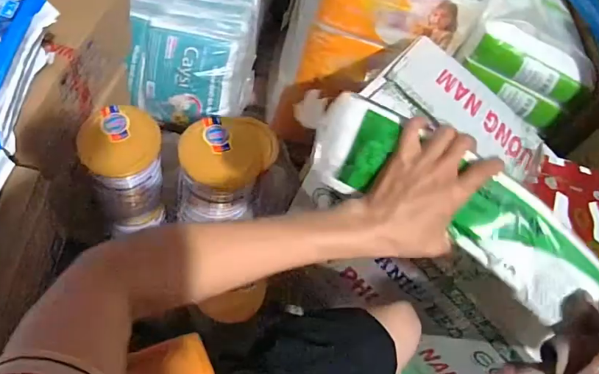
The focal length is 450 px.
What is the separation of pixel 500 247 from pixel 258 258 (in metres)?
0.22

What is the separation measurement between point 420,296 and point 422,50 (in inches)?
15.49

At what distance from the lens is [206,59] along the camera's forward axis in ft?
3.08

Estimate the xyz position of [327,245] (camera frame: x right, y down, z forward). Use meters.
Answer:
(0.022, 0.044, 0.347)

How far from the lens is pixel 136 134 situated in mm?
658

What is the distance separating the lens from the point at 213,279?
1.036 ft

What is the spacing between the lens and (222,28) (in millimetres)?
953

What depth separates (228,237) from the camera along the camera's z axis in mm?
318

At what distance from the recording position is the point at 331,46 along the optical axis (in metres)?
0.86

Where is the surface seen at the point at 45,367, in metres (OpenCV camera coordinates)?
(-0.120, 0.089, 0.182)

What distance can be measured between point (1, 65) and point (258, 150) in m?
0.45

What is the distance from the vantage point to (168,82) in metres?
0.97

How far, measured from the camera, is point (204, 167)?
26.24 inches

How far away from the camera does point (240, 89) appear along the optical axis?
1.08 metres

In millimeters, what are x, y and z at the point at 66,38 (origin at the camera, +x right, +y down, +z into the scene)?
(-368, -256, 649)
